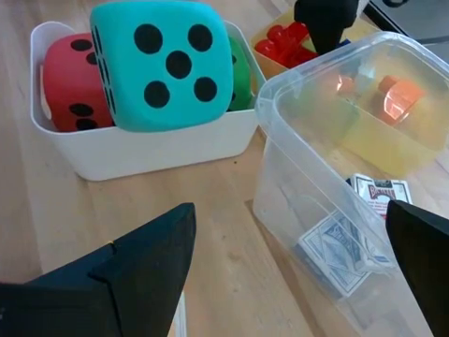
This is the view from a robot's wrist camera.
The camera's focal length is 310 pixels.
Relative to the end effector, the white bin located at 150,148 falls on the left.
The arm brings its fingertips to the red die located at 66,84 by translating the gripper 17.2 centimetres to the left, 3.2 centimetres up and 15.1 centimetres forward.
Centering the tool tip on the teal die located at 162,57 calls for a sideways translation of 7.7 centimetres to the left.
